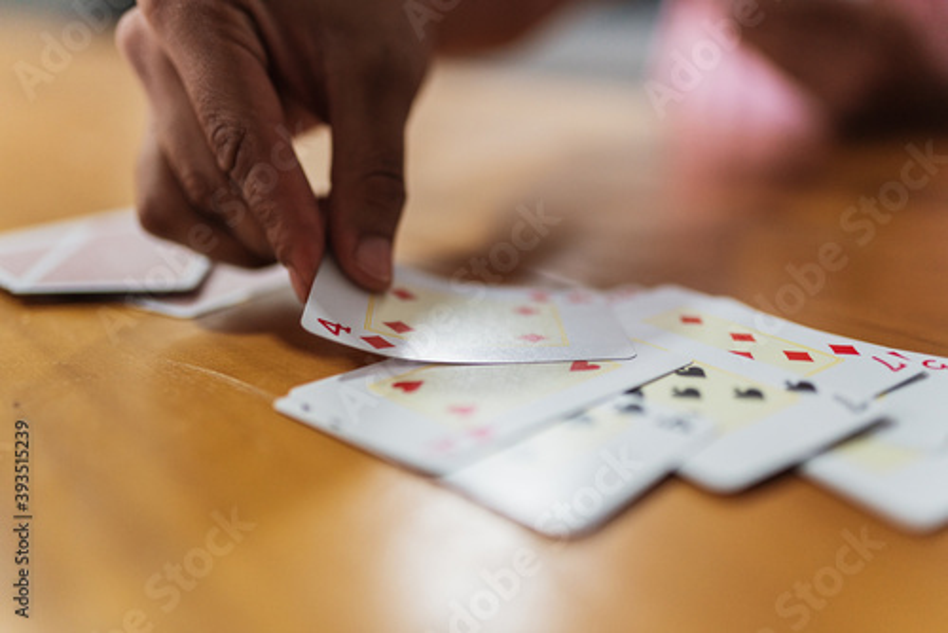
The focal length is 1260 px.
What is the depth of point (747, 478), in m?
0.234
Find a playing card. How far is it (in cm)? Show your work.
Pixel: (459, 402)
Opposite edges: (281, 410), (683, 364)
Size in pixels = √((683 - 281)² + (410 - 364)²) = 405 px
Physical size ≈ 8.3 cm
Depth = focal length × physical size / size in pixels = 1260 × 8.3 / 405 = 25.8 cm
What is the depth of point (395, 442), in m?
0.245
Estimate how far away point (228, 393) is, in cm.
27.2
